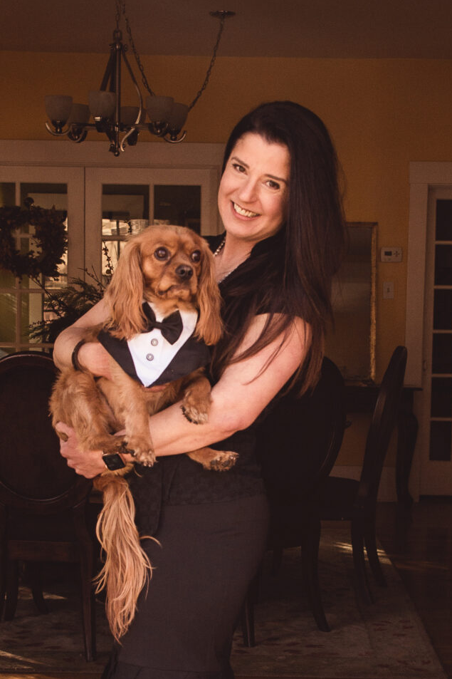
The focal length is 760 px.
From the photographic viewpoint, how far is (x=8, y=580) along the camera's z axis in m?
3.13

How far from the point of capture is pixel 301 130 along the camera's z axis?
53.9 inches

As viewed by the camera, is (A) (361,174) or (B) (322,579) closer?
(B) (322,579)

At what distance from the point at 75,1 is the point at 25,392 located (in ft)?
9.30

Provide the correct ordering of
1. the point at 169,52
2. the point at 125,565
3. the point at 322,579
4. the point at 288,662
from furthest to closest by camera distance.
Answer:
the point at 169,52, the point at 322,579, the point at 288,662, the point at 125,565

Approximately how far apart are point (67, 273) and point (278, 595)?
2.98 meters

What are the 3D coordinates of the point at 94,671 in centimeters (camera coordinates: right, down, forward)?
(-48, 121, 279)

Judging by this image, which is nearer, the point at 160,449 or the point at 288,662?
the point at 160,449

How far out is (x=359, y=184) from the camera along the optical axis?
18.4 ft

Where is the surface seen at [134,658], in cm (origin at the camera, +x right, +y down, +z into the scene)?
(-16, 55, 132)

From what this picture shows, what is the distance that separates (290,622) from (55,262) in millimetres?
2799

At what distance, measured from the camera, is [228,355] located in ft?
4.55

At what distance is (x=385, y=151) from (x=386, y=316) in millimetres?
1220

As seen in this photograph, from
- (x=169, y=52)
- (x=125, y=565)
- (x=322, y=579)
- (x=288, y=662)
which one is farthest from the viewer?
(x=169, y=52)

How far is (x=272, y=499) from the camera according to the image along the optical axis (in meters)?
3.07

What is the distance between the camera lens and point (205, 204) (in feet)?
18.3

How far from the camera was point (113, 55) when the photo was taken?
154 inches

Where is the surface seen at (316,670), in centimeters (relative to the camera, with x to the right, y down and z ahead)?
(33, 122, 282)

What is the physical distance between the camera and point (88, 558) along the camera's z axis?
111 inches

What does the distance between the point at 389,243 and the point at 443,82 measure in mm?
1237

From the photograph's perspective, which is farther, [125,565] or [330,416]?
[330,416]

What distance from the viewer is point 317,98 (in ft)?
18.2

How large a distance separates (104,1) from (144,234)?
11.5 ft
